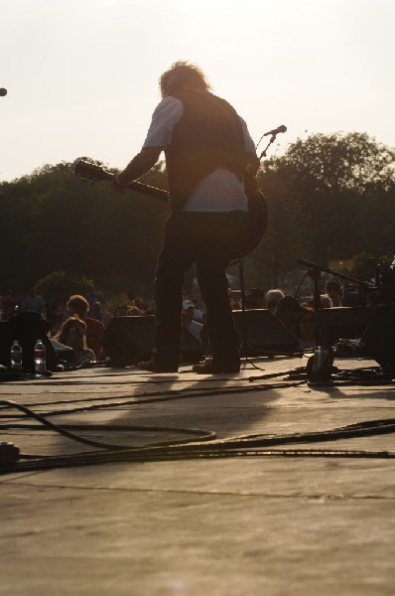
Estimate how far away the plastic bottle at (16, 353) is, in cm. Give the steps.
Edges: (16, 340), (16, 370)
True size across the view ≈ 23.8 cm
Size in the image = 370 − 340 = 30 px
Focal length ≈ 1330 px
Distance = focal length × true size / size in the image = 1330 × 23.8 / 30 = 1055.1 cm
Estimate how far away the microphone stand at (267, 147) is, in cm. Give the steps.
Edges: (275, 134), (259, 161)
True size across the view ≈ 27.9 cm
Size in the image = √((275 − 259)² + (161 − 134)²) = 31 px
Distance = focal length × true size / size in the image = 1330 × 27.9 / 31 = 1197.0 cm
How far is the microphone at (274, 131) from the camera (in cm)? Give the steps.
Edges: (264, 136), (285, 125)
True size across the view ≈ 21.6 cm
Size in the image = √((285 − 264)² + (136 − 125)²) = 24 px
Distance = focal length × true size / size in the image = 1330 × 21.6 / 24 = 1197.0 cm
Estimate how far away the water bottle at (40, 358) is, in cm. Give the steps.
Edges: (38, 339), (40, 376)
True size across the view ≈ 29.6 cm
Size in the image = √((40 − 38)² + (376 − 339)²) = 37 px
Distance = focal length × true size / size in the image = 1330 × 29.6 / 37 = 1064.0 cm
